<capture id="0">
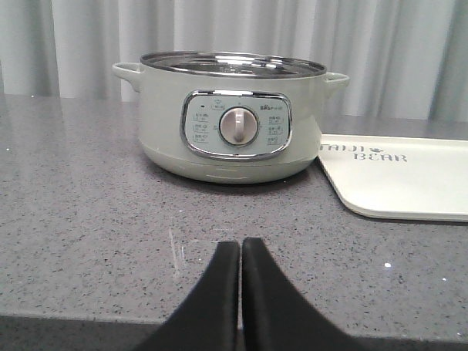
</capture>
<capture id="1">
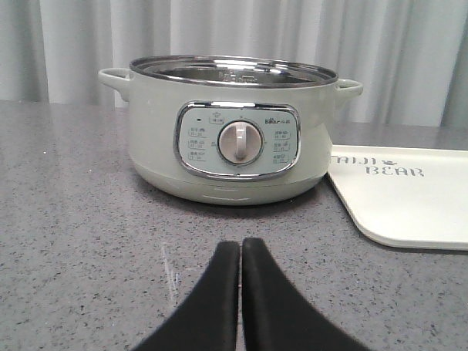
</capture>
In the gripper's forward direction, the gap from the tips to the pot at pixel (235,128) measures 0.224 m.
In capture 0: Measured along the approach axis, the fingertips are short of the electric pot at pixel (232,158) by 0.278 m.
